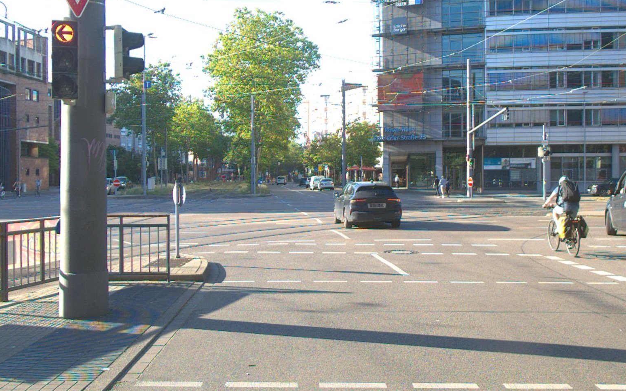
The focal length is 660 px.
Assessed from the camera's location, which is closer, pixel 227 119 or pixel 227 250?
pixel 227 250

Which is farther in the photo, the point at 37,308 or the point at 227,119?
the point at 227,119

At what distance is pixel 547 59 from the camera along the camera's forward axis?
59.2 metres

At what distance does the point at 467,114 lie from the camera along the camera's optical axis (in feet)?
191

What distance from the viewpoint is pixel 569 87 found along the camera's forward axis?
194 feet

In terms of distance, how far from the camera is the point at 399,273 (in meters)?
11.0

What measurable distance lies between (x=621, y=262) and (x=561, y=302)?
4.97m

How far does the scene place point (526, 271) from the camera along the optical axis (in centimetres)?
1133

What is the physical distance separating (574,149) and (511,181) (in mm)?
6221

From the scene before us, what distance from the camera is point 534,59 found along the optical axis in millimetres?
59322

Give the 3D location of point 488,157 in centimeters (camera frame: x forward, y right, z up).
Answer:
(6253, 1669, 350)

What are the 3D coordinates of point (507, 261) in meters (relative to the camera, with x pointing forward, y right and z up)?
(12.76, 3.74, -1.22)

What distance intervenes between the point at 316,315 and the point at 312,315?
6 cm

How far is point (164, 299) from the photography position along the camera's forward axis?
8.56 metres

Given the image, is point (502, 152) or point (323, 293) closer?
point (323, 293)

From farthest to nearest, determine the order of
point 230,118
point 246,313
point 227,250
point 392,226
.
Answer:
point 230,118
point 392,226
point 227,250
point 246,313

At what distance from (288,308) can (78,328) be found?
2410 mm

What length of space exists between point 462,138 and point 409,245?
160 ft

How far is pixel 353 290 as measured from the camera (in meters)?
9.23

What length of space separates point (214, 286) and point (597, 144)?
190ft

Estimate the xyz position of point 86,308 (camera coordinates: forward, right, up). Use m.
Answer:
(7.29, -2.48, -1.18)

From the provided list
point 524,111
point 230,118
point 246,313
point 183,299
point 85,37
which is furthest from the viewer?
point 230,118

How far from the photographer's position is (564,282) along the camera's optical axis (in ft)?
33.3
